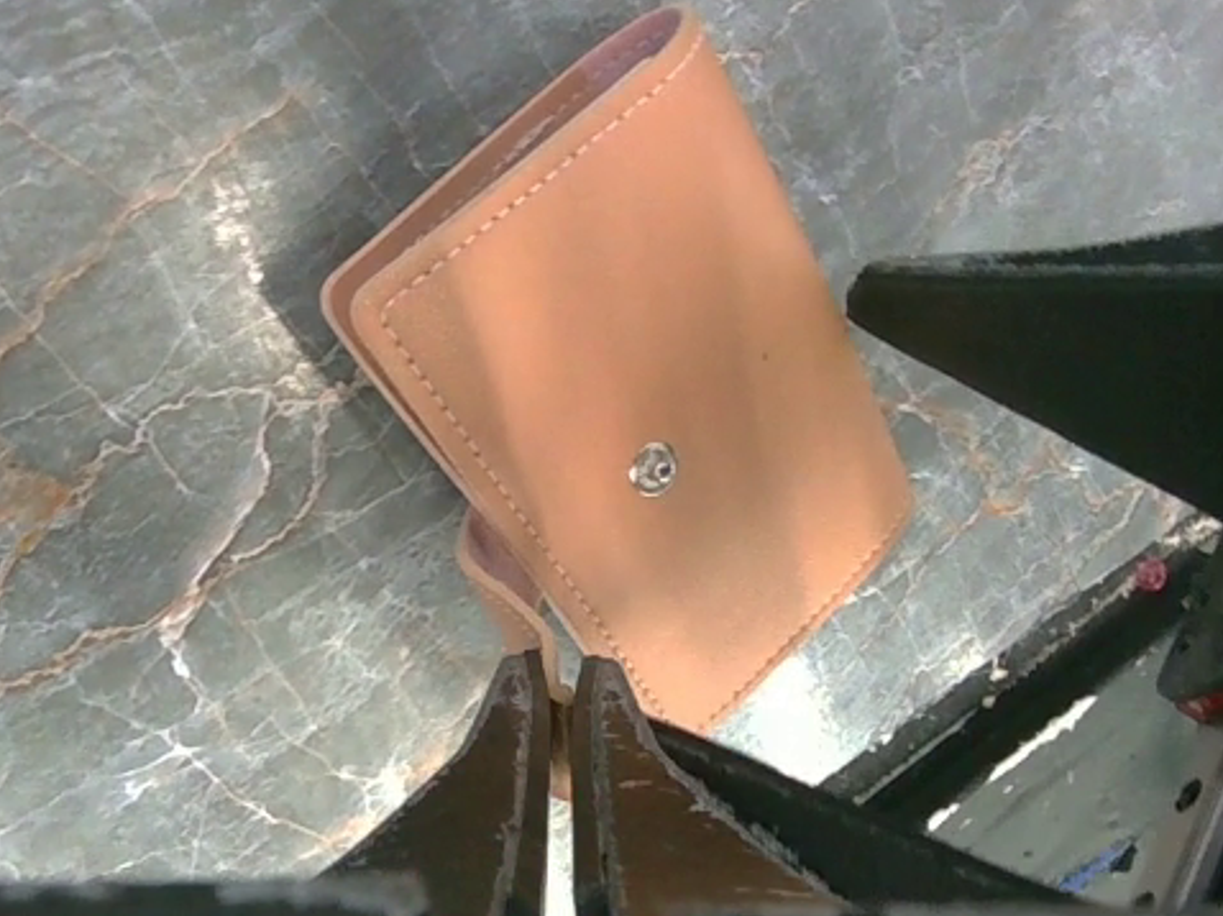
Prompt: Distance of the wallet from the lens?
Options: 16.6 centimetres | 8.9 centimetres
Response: 16.6 centimetres

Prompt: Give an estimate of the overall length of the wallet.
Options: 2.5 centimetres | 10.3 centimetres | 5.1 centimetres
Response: 10.3 centimetres

